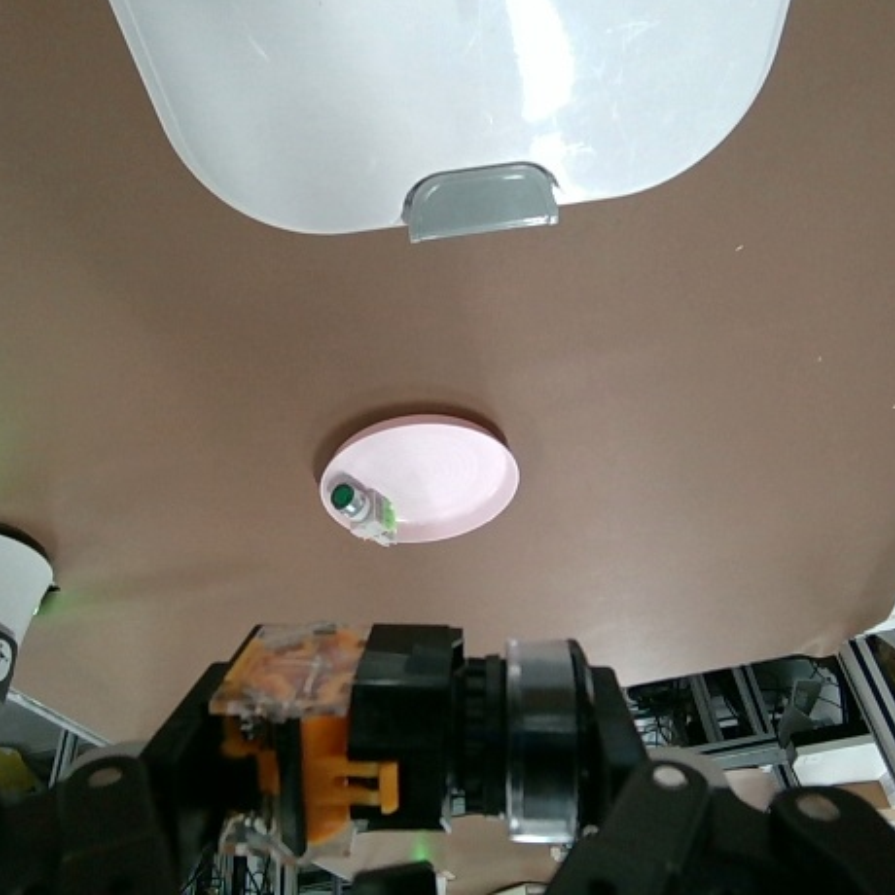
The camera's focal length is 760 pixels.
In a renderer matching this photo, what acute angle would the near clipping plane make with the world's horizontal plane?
51°

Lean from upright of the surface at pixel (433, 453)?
87°

